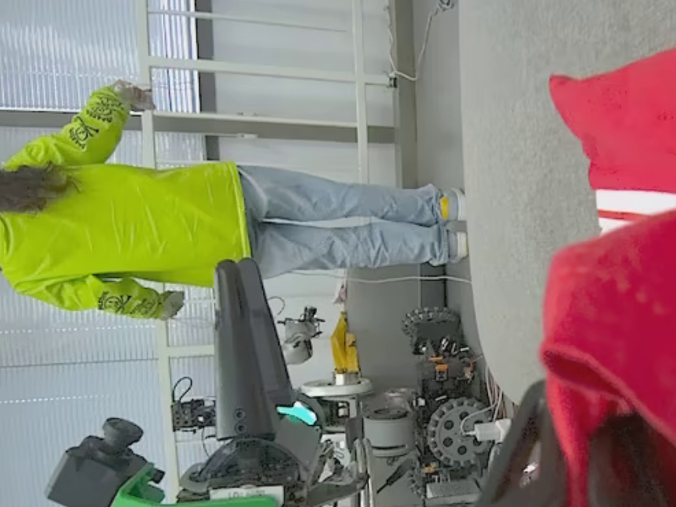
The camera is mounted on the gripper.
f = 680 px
Prompt: Does point <254, 30> appear closer to the camera than point <619, 25> in this picture?
(a) No
(b) Yes
Response: a

Prompt: Taking depth into account, what's the distance between point <51, 415> and point <4, 441>?
(a) 34 centimetres
(b) 20 centimetres
Response: b

Prompt: Which one's further back, point <247, 337> or point <4, 441>?
(a) point <247, 337>
(b) point <4, 441>
Response: b

Prompt: Guess how far point <51, 415> is from the lens.
(a) 66 centimetres
(b) 672 centimetres
(c) 310 centimetres
(d) 143 centimetres
Response: c

Prompt: How much distance separates the camera from point <662, 26>?
(a) 33 centimetres
(b) 16 centimetres
(c) 11 centimetres
(d) 23 centimetres
Response: d

Prompt: Find the distance between point <358, 110> and the camera.
(a) 507 centimetres
(b) 779 centimetres
(c) 330 centimetres
Response: c

